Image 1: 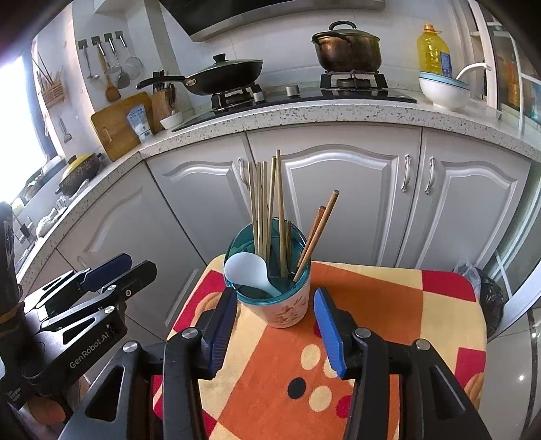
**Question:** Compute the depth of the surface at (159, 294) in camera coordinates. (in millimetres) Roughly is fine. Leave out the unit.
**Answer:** 788

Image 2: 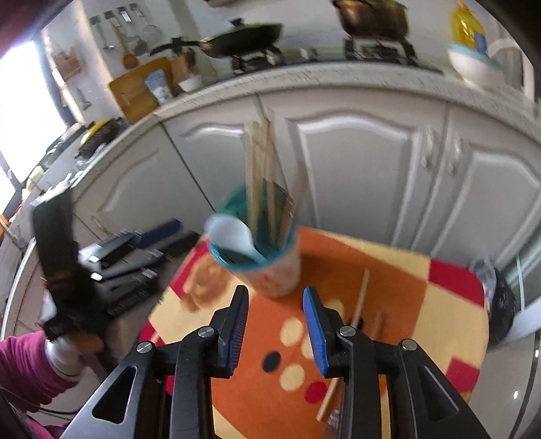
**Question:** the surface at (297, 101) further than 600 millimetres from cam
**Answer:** No.

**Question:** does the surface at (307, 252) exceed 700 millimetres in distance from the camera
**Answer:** No.

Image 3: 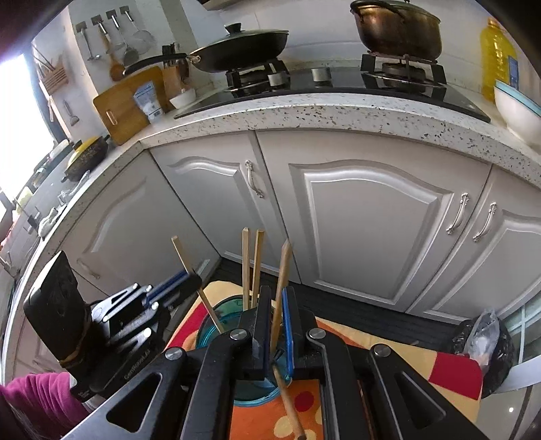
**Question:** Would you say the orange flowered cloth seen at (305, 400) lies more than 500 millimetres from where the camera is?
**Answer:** No.

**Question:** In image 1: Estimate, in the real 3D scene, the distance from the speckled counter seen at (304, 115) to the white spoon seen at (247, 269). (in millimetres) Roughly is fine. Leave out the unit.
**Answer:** 357

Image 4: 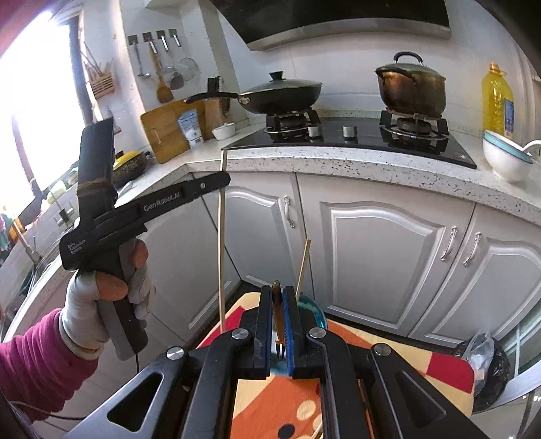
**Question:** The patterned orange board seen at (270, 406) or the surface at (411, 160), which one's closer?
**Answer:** patterned orange board seen at (270, 406)

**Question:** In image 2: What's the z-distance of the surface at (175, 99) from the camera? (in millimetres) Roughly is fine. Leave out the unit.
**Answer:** 697

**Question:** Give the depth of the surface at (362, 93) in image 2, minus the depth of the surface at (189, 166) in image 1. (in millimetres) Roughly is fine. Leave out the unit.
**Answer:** -305

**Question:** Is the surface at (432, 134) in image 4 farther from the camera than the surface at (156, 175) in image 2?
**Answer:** No.

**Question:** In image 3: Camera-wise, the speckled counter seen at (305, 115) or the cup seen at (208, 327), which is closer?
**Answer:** cup

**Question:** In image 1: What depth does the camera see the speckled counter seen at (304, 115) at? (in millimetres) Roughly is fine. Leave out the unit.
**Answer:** 399

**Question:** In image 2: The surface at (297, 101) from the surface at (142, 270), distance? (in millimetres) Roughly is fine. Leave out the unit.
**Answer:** 467

